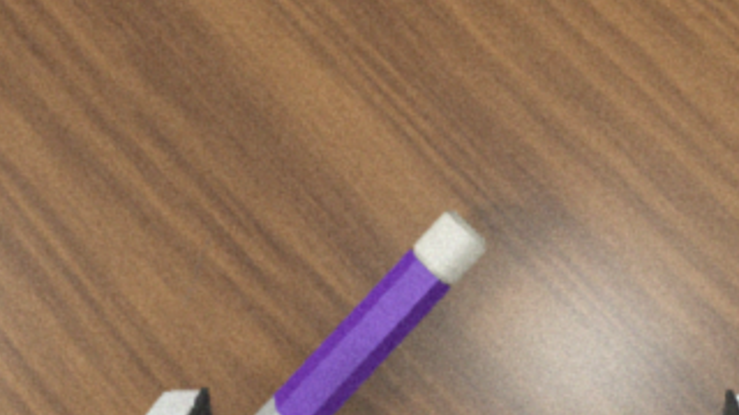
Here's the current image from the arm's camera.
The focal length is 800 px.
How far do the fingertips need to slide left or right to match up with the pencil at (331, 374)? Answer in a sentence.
Compared with the fingertips, the pencil at (331, 374) sits off to the side by 2.1 cm left.

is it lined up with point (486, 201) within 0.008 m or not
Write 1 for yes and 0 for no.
0

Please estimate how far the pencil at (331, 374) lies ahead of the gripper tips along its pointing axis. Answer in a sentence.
Depth-wise, along the approach, the pencil at (331, 374) lies in front of the fingers by 1.1 cm.

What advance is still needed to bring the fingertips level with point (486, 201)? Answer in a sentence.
Depth-wise, along the approach, point (486, 201) lies in front of the fingers by 3.0 cm.

